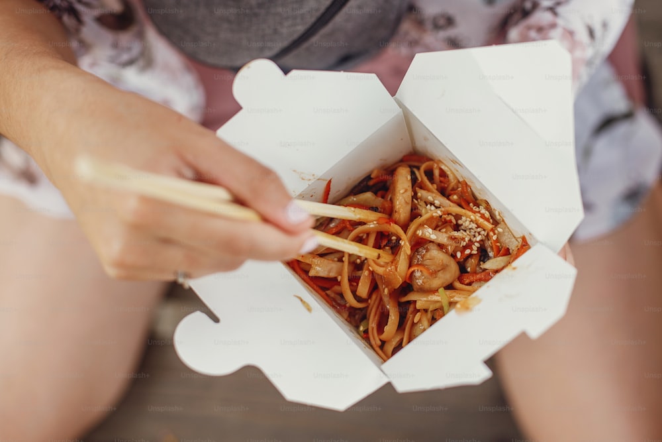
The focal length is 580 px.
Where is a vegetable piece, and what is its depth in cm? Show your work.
Pixel: (402, 196)
Edges: (401, 226), (402, 165)
Apparent span = √((402 − 401)² + (226 − 165)²) = 61 px
Actual span ≈ 3.4 cm
Distance from the camera = focal length × actual span ÷ apparent span = 580 × 3.4 ÷ 61 = 32.3 cm
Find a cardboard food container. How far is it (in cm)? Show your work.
Pixel: (375, 131)
Edges: (203, 373), (567, 65)
Apparent span = √((567 − 203)² + (373 − 65)²) = 477 px
Actual span ≈ 25.0 cm
Distance from the camera = focal length × actual span ÷ apparent span = 580 × 25.0 ÷ 477 = 30.4 cm
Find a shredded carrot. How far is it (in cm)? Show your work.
Pixel: (313, 284)
Edges: (288, 261), (341, 309)
Apparent span = √((341 − 288)² + (309 − 261)²) = 72 px
Actual span ≈ 4.0 cm
Distance from the camera = focal length × actual span ÷ apparent span = 580 × 4.0 ÷ 72 = 32.2 cm
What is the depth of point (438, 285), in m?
0.311
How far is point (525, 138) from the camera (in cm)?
28.9
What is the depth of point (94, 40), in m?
0.389
